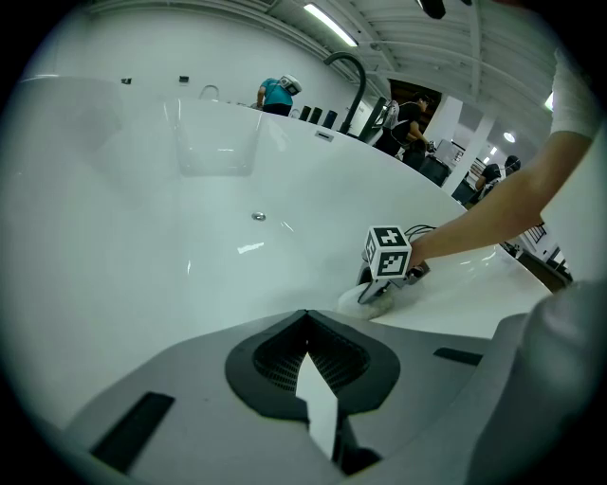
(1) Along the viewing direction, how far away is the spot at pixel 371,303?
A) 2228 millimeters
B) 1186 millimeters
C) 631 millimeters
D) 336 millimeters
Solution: D) 336 millimeters
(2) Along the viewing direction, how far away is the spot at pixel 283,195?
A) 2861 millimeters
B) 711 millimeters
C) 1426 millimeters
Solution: B) 711 millimeters
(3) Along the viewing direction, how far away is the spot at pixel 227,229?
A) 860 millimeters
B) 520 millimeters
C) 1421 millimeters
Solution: B) 520 millimeters
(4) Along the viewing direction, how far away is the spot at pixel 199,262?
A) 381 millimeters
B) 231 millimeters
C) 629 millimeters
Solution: A) 381 millimeters
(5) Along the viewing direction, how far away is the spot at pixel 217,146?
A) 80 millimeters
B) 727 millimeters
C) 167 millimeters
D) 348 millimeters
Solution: B) 727 millimeters
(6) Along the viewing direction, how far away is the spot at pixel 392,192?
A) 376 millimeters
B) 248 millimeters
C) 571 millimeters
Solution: A) 376 millimeters
